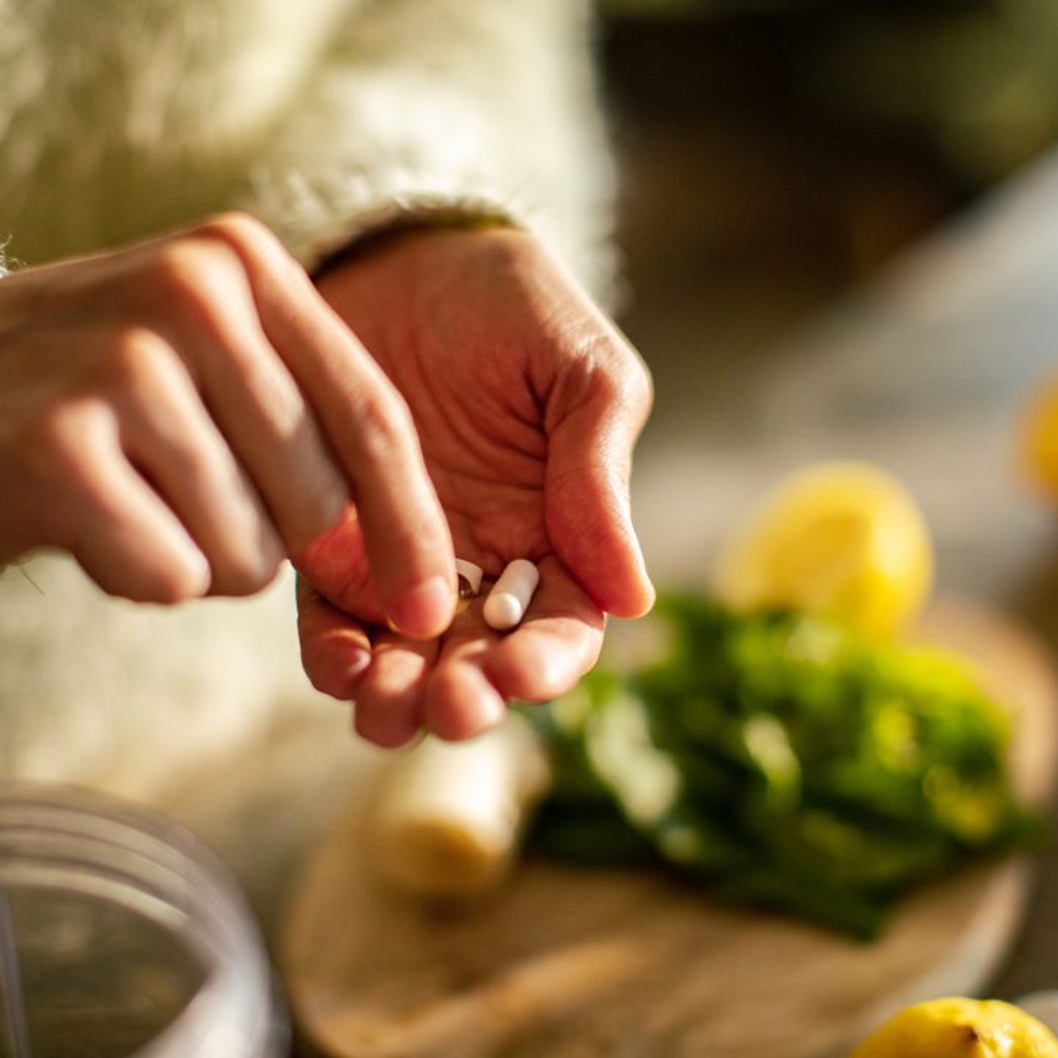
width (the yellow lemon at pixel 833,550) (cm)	7.0
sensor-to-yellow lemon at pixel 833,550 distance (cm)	69.6
